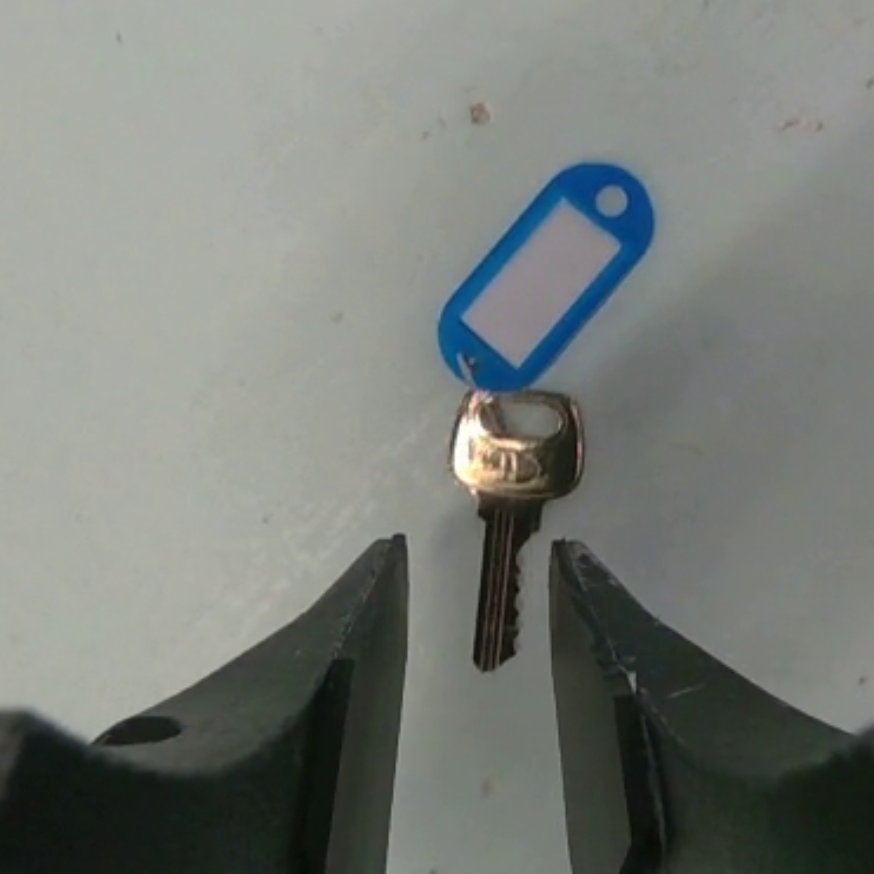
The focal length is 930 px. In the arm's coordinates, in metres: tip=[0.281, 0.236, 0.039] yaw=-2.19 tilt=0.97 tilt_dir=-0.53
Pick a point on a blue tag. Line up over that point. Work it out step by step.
Blue tag: at (545, 283)
Where the gripper would land: (493, 557)
Gap right in the picture ≈ 0.011 m
Gap up in the picture ≈ 0.051 m
Picture right, in the arm's axes = (cos(yaw), sin(yaw)) = (cos(-2.19), sin(-2.19)) = (-0.580, -0.814)
Picture up, in the arm's axes = (-sin(yaw), cos(yaw)) = (0.814, -0.580)
Move = gap right × picture right + gap up × picture up = 0.011 × (-0.580, -0.814) + 0.051 × (0.814, -0.580) = (0.035, -0.039) m
New position = tip + move = (0.281, 0.236) + (0.035, -0.039) = (0.316, 0.197) m
Length of the move = √(0.035² + (-0.039)²) = 0.052 m
Already lined up (within 0.02 m)? 0.052 ≥ 0.02, so no
